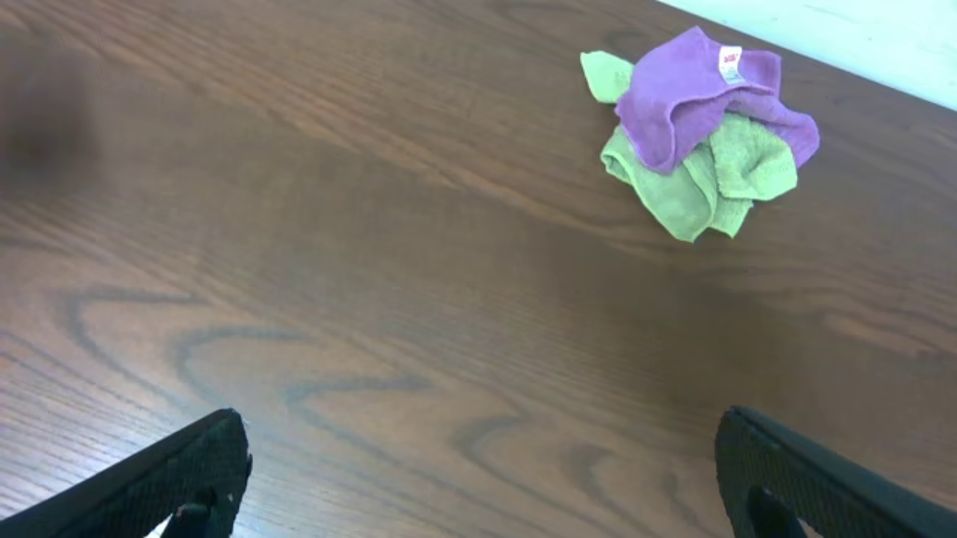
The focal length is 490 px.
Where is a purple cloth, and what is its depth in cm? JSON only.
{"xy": [679, 97], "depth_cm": 42.9}
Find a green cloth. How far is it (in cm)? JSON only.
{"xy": [739, 169], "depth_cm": 47.0}
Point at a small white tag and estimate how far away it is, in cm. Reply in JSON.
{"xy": [728, 54], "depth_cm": 43.9}
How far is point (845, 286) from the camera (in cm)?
48.5
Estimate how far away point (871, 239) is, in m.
0.510
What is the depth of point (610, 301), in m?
0.445
